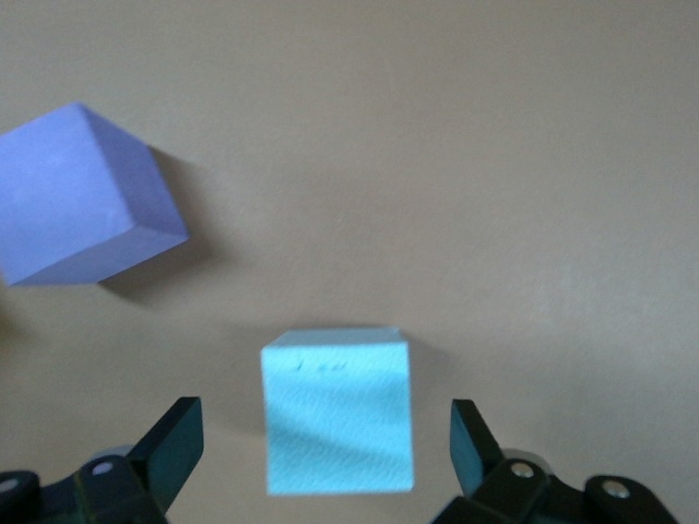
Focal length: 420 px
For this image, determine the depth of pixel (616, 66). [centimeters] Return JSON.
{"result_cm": 23.1}
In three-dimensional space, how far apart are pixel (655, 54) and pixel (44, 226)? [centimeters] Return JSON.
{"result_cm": 31.6}
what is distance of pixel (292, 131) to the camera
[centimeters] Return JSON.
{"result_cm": 23.3}
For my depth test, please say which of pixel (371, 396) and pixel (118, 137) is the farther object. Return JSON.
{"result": "pixel (118, 137)"}
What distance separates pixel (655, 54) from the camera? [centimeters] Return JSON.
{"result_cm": 23.0}
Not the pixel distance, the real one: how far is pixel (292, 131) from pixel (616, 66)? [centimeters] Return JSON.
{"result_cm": 18.2}
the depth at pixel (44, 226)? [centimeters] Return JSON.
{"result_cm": 17.5}
